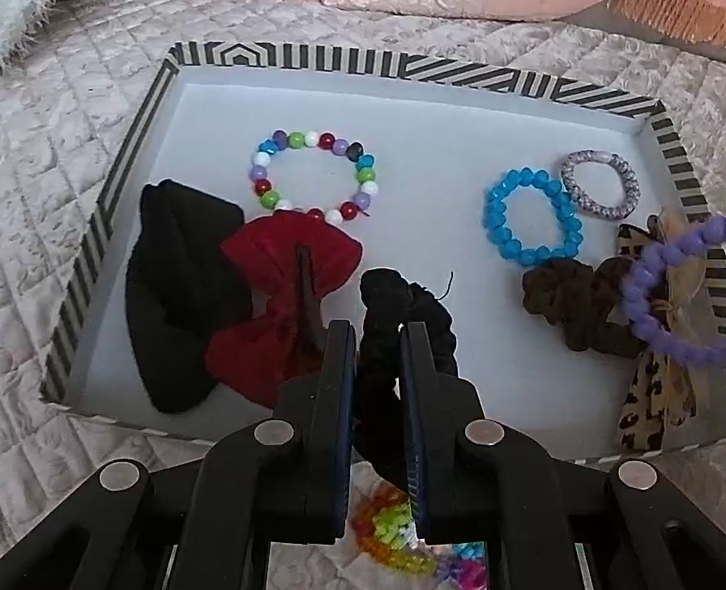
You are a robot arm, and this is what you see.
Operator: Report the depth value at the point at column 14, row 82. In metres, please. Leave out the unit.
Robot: 0.299
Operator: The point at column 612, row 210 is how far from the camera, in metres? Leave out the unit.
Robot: 0.265
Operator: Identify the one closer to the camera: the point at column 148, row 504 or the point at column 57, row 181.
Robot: point at column 148, row 504
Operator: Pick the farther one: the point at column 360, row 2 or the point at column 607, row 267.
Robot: point at column 360, row 2
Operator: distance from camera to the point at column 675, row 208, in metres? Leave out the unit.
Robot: 0.266
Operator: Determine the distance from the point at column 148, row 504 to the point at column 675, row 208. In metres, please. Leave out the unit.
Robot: 0.313
